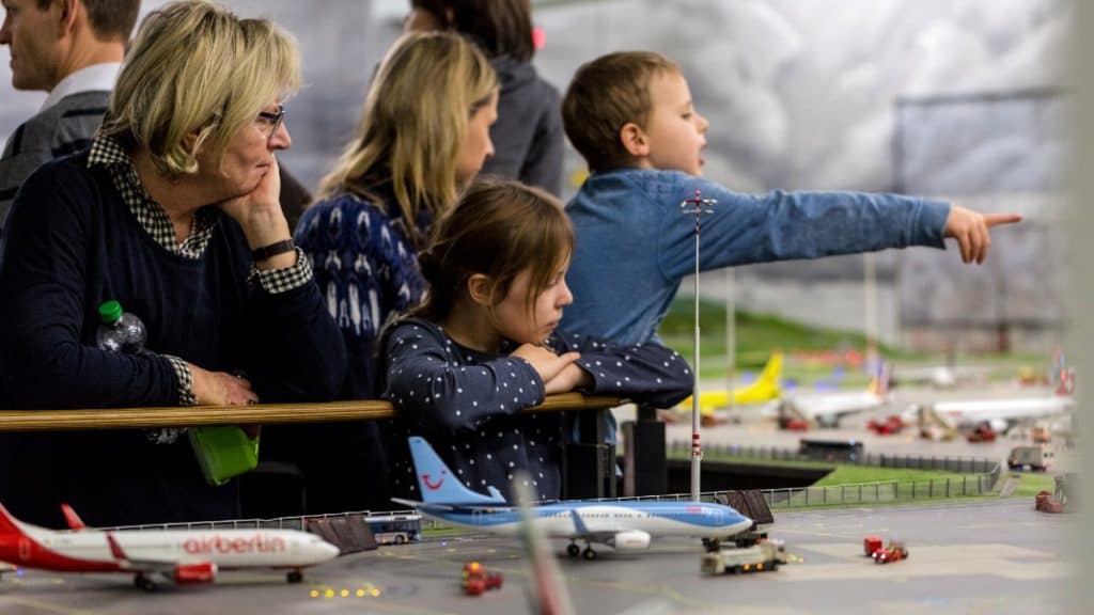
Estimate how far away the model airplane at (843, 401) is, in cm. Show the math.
Edges: (779, 421), (887, 385)
Physical size ≈ 38.6 cm
Apparent size = √((887 - 779)² + (421 - 385)²) = 114 px
Focal length ≈ 3220 px
Depth = focal length × physical size / apparent size = 3220 × 38.6 / 114 = 1090.3 cm
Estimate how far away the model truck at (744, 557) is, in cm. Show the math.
Edges: (700, 560), (786, 553)
Physical size ≈ 9.2 cm
Apparent size = √((786 - 700)² + (560 - 553)²) = 86 px
Depth = focal length × physical size / apparent size = 3220 × 9.2 / 86 = 344.5 cm
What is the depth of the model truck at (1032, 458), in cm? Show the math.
Edges: (1006, 457), (1053, 458)
Physical size ≈ 9.0 cm
Apparent size = √((1053 - 1006)² + (458 - 457)²) = 47 px
Depth = focal length × physical size / apparent size = 3220 × 9.0 / 47 = 616.6 cm
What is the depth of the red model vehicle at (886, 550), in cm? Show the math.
Edges: (863, 548), (908, 553)
Physical size ≈ 5.2 cm
Apparent size = √((908 - 863)² + (553 - 548)²) = 45 px
Depth = focal length × physical size / apparent size = 3220 × 5.2 / 45 = 372.1 cm
